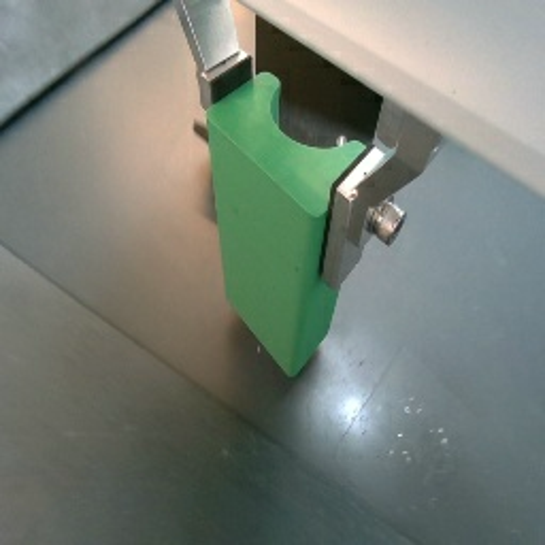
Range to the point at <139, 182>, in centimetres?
Roughly 27.1 centimetres.
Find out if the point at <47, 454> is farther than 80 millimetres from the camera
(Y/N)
Y
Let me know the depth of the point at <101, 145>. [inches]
It's 11.4 inches away.
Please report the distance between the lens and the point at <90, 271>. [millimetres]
231 millimetres from the camera.
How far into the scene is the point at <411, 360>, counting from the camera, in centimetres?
Looks like 21.0 centimetres.
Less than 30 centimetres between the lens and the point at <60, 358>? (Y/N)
Y
